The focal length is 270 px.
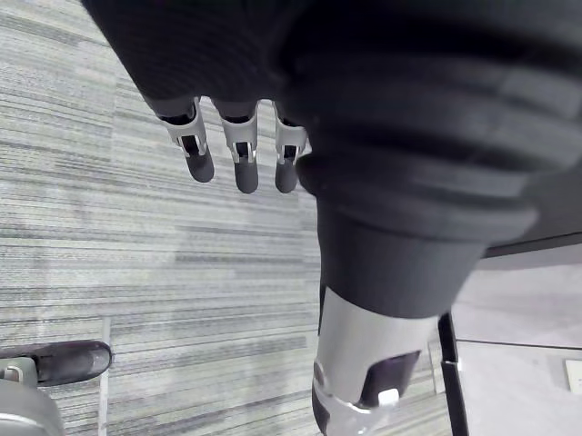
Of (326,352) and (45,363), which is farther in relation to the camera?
(45,363)

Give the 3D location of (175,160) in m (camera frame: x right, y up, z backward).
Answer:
(-0.303, 0.163, -0.670)

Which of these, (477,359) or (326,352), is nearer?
(326,352)

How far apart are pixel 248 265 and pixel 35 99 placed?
22.13 inches

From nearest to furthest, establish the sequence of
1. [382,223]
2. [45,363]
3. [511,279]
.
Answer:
[382,223] < [45,363] < [511,279]

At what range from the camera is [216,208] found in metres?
0.700

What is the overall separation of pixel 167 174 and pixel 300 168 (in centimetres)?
67.0

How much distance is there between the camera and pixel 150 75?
76 millimetres

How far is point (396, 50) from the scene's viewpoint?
4.4 cm

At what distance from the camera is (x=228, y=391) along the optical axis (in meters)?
0.627

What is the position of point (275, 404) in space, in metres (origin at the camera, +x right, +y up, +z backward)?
(-0.062, -0.433, -0.673)

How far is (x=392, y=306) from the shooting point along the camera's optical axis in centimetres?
6.7

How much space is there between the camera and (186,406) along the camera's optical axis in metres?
0.579

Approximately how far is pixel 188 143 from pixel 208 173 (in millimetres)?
37

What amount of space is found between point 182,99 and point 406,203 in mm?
77

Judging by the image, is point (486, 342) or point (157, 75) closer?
point (157, 75)

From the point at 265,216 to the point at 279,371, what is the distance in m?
0.403

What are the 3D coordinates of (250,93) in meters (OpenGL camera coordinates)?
(-0.014, 0.036, -0.075)

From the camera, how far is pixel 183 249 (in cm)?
64.0

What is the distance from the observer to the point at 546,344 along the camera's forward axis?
2.508 feet

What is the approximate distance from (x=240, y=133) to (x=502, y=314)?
1.022 meters

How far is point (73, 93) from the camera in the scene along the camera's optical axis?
22.80 inches

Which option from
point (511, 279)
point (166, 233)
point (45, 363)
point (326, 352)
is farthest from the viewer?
point (511, 279)
